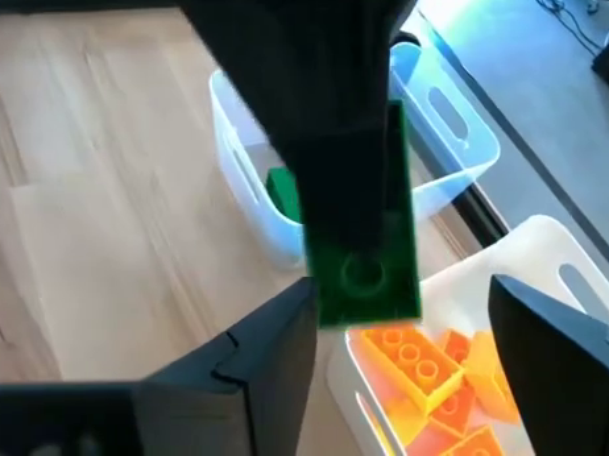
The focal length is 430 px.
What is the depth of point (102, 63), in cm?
36.2
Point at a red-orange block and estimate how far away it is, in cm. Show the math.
Location: (452, 415)
Opposite edges: (442, 429), (475, 396)
Size in pixels = √((475 − 442)² + (429 − 396)²) = 47 px
Real size ≈ 2.9 cm
Depth = focal length × real size ÷ size in pixels = 430 × 2.9 ÷ 47 = 26.5 cm
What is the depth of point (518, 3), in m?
2.58
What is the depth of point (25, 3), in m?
0.35
